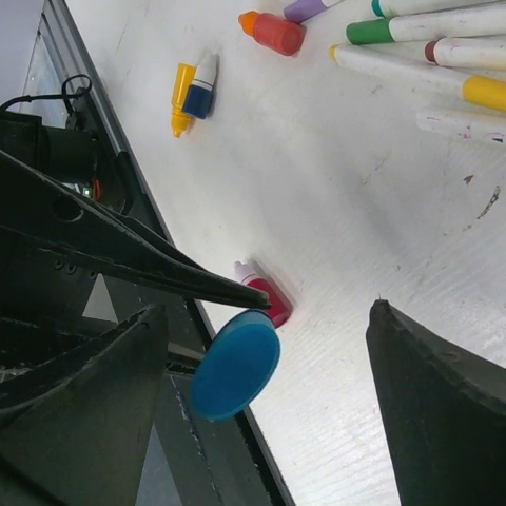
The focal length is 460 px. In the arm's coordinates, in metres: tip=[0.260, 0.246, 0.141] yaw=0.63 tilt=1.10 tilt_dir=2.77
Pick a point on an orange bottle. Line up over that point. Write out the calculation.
Orange bottle: pixel (275, 32)
Where the gripper would land: (446, 285)
Error right in the picture ≈ -0.107 m
Error up in the picture ≈ 0.160 m
Picture right, in the arm's axes = (cos(yaw), sin(yaw)) = (cos(0.63), sin(0.63)) = (0.808, 0.589)
Picture up, in the arm's axes = (-sin(yaw), cos(yaw)) = (-0.589, 0.808)
Move = error right × picture right + error up × picture up = -0.107 × (0.808, 0.589) + 0.160 × (-0.589, 0.808) = (-0.181, 0.066) m
New position = tip + move = (0.260, 0.246) + (-0.181, 0.066) = (0.079, 0.312) m
Distance to move = √((-0.181)² + 0.066²) = 0.193 m
Lined up already (within 0.02 m)? 0.193 ≥ 0.02, so no
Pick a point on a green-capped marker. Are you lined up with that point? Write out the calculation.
Green-capped marker: pixel (368, 32)
Where the gripper would land: (446, 285)
Error right in the picture ≈ -0.040 m
Error up in the picture ≈ 0.140 m
Picture right, in the arm's axes = (cos(yaw), sin(yaw)) = (cos(0.63), sin(0.63)) = (0.808, 0.589)
Picture up, in the arm's axes = (-sin(yaw), cos(yaw)) = (-0.589, 0.808)
Move = error right × picture right + error up × picture up = -0.040 × (0.808, 0.589) + 0.140 × (-0.589, 0.808) = (-0.115, 0.090) m
New position = tip + move = (0.260, 0.246) + (-0.115, 0.090) = (0.145, 0.336) m
Distance to move = √((-0.115)² + 0.090²) = 0.146 m
Lined up (within 0.02 m)? 0.146 ≥ 0.02, so no
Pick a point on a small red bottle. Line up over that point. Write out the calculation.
Small red bottle: pixel (244, 271)
Where the gripper would land: (446, 285)
Error right in the picture ≈ -0.146 m
Error up in the picture ≈ 0.001 m
Picture right, in the arm's axes = (cos(yaw), sin(yaw)) = (cos(0.63), sin(0.63)) = (0.808, 0.589)
Picture up, in the arm's axes = (-sin(yaw), cos(yaw)) = (-0.589, 0.808)
Move = error right × picture right + error up × picture up = -0.146 × (0.808, 0.589) + 0.001 × (-0.589, 0.808) = (-0.119, -0.085) m
New position = tip + move = (0.260, 0.246) + (-0.119, -0.085) = (0.141, 0.161) m
Distance to move = √((-0.119)² + (-0.085)²) = 0.146 m
Lined up already (within 0.02 m)? 0.146 ≥ 0.02, so no
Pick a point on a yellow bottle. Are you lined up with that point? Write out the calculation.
Yellow bottle: pixel (182, 120)
Where the gripper would land: (446, 285)
Error right in the picture ≈ -0.227 m
Error up in the picture ≈ 0.126 m
Picture right, in the arm's axes = (cos(yaw), sin(yaw)) = (cos(0.63), sin(0.63)) = (0.808, 0.589)
Picture up, in the arm's axes = (-sin(yaw), cos(yaw)) = (-0.589, 0.808)
Move = error right × picture right + error up × picture up = -0.227 × (0.808, 0.589) + 0.126 × (-0.589, 0.808) = (-0.258, -0.032) m
New position = tip + move = (0.260, 0.246) + (-0.258, -0.032) = (0.002, 0.214) m
Distance to move = √((-0.258)² + (-0.032)²) = 0.260 m
Lined up (within 0.02 m)? 0.260 ≥ 0.02, so no
